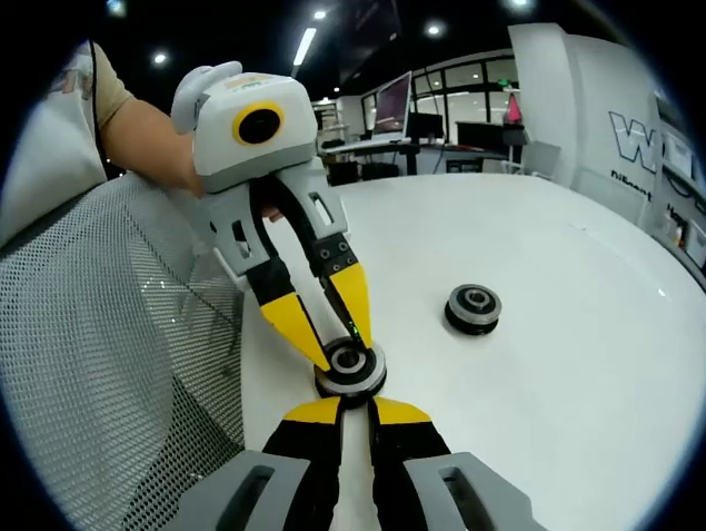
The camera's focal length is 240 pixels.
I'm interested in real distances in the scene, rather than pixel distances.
[request] Give an estimate of the distance between pixel 332,108 and pixel 350,331.
[reply] Just about 533.9 cm.
[request] Give an estimate of the distance between pixel 545,356 and pixel 486,430.
[reply] Just about 7.7 cm.
[request] Give an estimate of the distance between pixel 354,203 and pixel 267,144.
[reply] Just about 35.0 cm.
